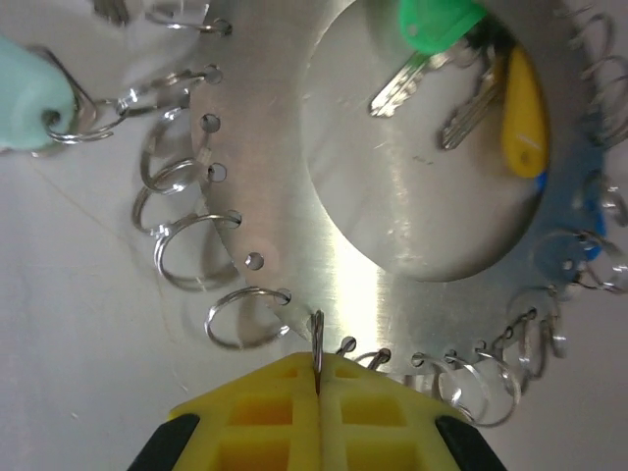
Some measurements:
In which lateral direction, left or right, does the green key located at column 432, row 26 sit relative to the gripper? Right
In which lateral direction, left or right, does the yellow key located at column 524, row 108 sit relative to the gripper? Right
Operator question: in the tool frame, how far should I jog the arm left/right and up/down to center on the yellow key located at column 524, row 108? 66 mm to the right; 54 mm up
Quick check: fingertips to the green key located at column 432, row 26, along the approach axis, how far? 63 mm
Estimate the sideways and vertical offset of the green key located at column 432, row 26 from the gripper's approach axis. 34 mm to the right; 77 mm up
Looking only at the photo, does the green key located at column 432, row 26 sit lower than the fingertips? No
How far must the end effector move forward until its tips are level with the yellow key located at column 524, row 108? 59 mm
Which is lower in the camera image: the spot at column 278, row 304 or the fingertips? The fingertips
